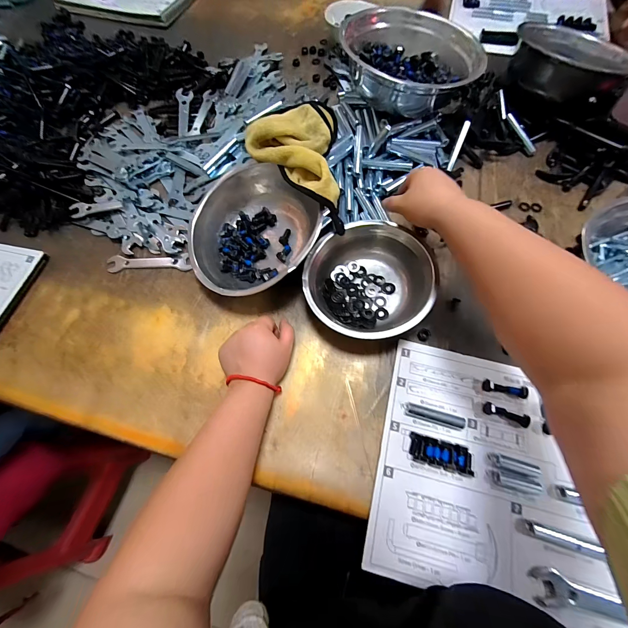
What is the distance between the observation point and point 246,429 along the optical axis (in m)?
0.344

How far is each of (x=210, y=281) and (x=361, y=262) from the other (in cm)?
24.6

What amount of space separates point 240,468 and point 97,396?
0.823ft

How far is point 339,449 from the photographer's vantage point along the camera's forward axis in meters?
0.378

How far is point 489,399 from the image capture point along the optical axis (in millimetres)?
389

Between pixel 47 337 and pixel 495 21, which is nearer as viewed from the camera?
pixel 47 337

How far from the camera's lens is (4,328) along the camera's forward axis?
454 mm

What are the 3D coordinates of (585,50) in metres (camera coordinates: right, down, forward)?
(0.520, -0.504, 0.544)

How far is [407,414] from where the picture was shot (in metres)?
0.385

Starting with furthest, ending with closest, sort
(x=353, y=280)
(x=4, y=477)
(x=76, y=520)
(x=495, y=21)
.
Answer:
(x=76, y=520) > (x=495, y=21) > (x=4, y=477) > (x=353, y=280)

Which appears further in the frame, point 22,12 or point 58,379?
point 22,12

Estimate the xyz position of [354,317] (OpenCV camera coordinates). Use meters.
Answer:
(0.063, 0.005, 0.439)

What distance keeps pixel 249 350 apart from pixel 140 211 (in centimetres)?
36.4

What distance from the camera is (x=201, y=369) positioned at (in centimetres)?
42.3

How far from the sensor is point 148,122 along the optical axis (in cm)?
62.4

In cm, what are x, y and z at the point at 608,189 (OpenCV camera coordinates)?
(53.5, -22.7, 51.6)

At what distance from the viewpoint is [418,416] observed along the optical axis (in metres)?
0.384

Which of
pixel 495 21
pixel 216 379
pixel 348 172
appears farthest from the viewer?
pixel 495 21

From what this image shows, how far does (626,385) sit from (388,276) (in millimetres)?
303

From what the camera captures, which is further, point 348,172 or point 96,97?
point 96,97

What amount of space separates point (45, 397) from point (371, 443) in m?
0.474

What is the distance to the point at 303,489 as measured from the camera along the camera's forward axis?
36.2cm

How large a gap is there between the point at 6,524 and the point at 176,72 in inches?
42.03
